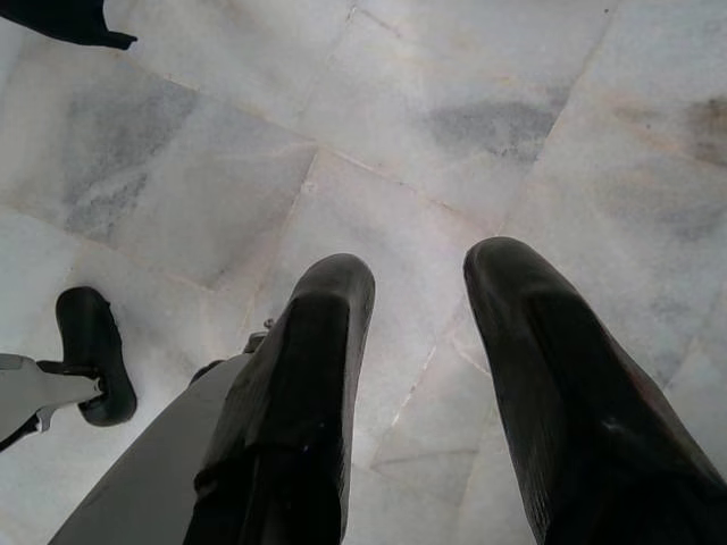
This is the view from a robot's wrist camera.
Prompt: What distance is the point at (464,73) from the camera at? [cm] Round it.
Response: 59

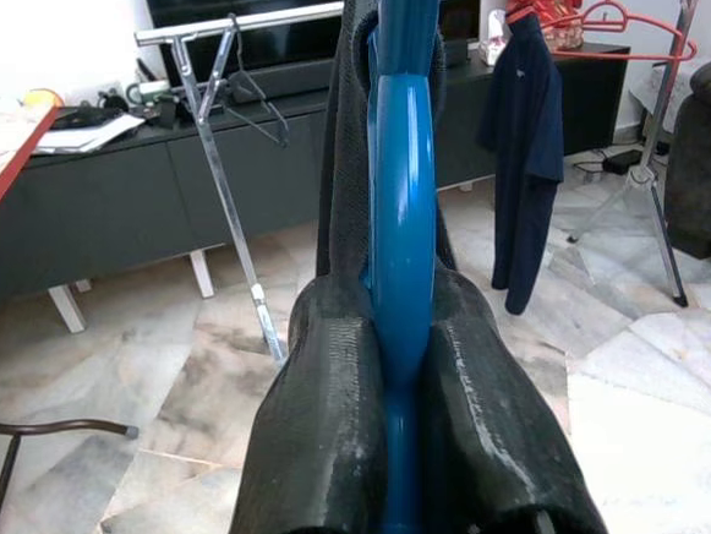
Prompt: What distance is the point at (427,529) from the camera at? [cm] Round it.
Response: 7

